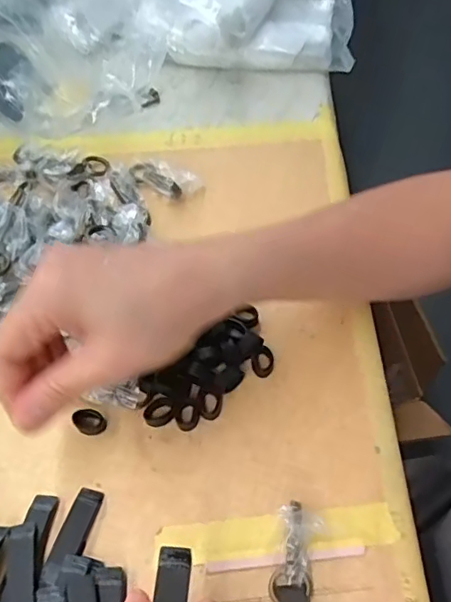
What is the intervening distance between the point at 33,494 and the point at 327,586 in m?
0.186

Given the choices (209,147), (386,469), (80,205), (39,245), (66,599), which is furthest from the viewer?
(209,147)

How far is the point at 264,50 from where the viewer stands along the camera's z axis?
545 millimetres

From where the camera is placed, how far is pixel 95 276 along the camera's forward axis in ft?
0.916

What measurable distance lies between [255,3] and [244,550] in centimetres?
48.1

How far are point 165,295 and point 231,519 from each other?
5.55 inches

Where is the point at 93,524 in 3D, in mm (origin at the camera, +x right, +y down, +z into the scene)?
(-80, 135, 326)

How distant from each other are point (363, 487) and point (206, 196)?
0.891ft

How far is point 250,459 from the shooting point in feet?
1.115

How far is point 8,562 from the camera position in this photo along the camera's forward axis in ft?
1.000

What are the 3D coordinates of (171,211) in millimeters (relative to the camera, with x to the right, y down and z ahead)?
(-44, -72, 471)

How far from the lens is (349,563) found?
0.295m

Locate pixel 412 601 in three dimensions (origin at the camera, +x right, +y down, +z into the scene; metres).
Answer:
(0.103, 0.165, 0.281)

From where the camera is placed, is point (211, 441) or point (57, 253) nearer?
point (57, 253)

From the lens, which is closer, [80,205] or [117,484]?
[117,484]

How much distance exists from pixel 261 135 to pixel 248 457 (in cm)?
30.0

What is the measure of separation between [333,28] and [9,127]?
0.314m

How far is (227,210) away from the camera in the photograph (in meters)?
0.474

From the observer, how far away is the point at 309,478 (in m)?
0.327

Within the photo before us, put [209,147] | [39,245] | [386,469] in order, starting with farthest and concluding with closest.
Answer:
1. [209,147]
2. [39,245]
3. [386,469]

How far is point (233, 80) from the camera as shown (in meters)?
0.563

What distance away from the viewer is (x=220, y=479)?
0.334m

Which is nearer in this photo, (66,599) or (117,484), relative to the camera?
(66,599)
